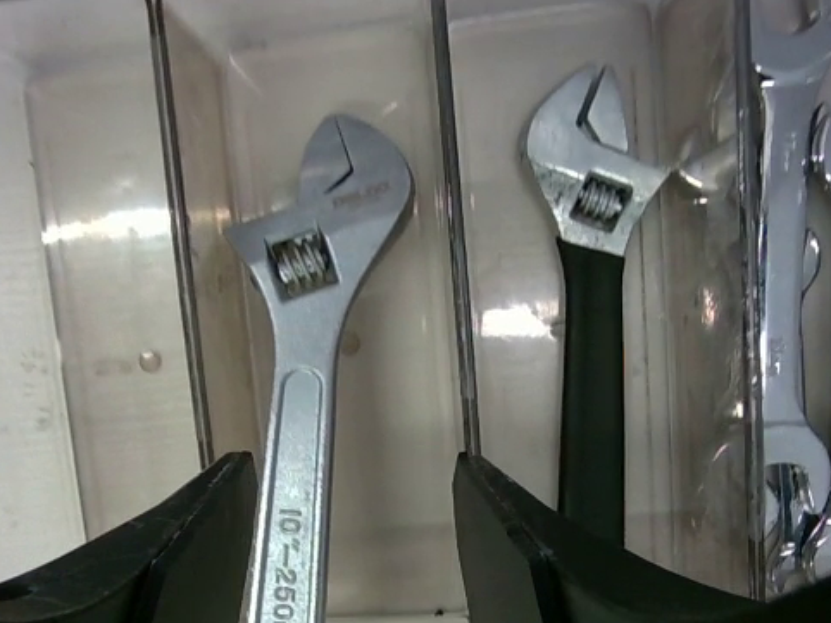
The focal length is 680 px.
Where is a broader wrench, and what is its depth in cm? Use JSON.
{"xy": [792, 61], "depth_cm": 22.5}
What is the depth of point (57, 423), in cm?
27.2
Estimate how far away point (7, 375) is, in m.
0.27
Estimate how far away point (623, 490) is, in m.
0.25
